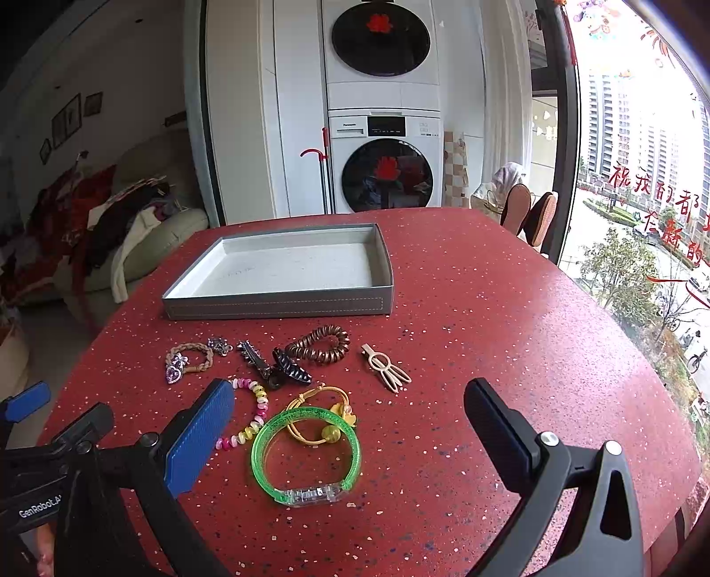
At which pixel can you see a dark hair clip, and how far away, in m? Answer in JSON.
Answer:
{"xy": [291, 370], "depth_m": 0.221}

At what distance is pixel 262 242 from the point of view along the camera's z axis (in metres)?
0.472

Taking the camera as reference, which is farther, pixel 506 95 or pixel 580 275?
pixel 580 275

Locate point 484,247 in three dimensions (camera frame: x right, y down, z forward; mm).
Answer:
(250, -102, 448)

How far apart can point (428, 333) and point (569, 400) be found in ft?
0.541

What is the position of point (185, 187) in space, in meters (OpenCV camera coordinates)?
(-0.921, -0.659, 1.251)

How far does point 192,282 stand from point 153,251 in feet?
2.588

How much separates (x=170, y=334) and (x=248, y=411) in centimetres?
17.4

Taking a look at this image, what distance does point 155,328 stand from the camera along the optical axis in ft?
1.007

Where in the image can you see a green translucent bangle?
(306, 453)

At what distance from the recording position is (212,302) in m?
0.295

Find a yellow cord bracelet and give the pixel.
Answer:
(331, 433)

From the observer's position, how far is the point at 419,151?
1.251 metres

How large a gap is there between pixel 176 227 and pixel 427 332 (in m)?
1.116

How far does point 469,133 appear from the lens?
129.8 centimetres

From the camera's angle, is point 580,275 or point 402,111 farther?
point 580,275

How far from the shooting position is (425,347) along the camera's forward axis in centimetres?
25.8

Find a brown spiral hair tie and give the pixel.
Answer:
[320,344]

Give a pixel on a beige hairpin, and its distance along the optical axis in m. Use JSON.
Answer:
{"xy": [386, 368], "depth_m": 0.233}

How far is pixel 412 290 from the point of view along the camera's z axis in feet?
1.129

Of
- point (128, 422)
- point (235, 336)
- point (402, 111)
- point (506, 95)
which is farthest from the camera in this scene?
point (402, 111)

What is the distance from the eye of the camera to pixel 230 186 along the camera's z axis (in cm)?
110.7
